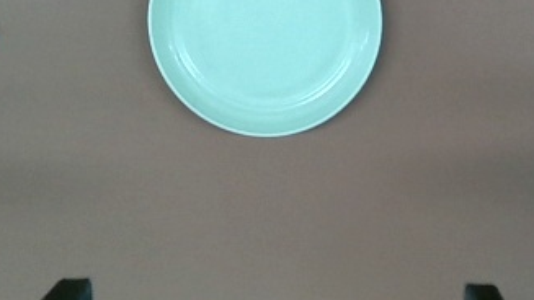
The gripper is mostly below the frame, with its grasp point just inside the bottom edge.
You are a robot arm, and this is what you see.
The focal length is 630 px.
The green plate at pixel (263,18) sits 41 centimeters from the gripper's fingertips.
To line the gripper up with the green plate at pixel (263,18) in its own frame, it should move 4 centimeters left and 6 centimeters up.
